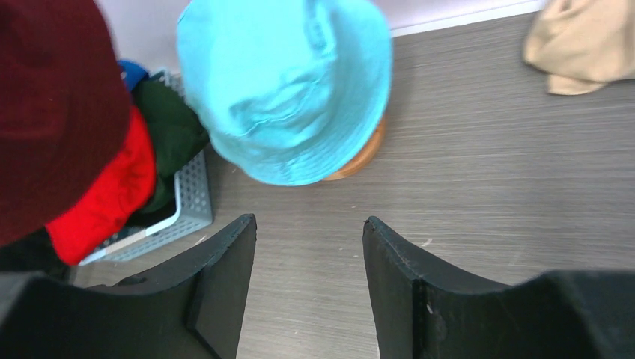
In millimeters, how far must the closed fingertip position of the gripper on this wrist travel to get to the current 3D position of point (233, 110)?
154

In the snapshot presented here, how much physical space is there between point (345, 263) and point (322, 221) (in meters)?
0.066

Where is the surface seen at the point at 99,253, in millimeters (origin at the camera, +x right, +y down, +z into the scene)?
(-318, 105, 476)

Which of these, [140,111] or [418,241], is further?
[140,111]

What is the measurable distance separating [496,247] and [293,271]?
249 millimetres

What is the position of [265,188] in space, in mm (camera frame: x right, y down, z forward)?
(-74, 7, 498)

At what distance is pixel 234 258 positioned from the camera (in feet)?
0.358

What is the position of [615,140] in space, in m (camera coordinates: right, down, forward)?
(0.323, -0.045, 0.342)

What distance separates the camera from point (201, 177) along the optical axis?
52.2cm

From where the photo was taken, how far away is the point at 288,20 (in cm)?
25.5

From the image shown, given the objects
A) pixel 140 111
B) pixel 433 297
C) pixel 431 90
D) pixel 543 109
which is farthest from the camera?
pixel 140 111

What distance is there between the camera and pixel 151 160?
44.7cm

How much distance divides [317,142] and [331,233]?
0.143 meters

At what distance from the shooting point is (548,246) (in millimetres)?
337

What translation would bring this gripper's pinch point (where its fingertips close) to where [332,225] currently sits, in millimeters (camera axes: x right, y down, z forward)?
(28, 39, 288)

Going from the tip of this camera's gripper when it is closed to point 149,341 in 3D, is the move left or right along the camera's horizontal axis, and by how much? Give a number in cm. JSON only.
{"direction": "left", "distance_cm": 2.6}

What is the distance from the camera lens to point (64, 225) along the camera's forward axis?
46.5 centimetres

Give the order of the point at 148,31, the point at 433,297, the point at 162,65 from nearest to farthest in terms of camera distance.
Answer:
the point at 433,297 → the point at 148,31 → the point at 162,65

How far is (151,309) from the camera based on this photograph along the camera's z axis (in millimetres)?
54

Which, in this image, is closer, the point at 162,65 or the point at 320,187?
the point at 320,187

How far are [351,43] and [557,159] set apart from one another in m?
0.263

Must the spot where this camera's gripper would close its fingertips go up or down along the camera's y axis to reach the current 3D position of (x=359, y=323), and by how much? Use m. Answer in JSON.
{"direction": "down", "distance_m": 0.149}

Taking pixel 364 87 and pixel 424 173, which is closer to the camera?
pixel 364 87

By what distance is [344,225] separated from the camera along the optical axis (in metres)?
0.430

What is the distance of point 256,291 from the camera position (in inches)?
17.74

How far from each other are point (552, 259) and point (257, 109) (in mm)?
332

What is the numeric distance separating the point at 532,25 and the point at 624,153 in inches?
7.65
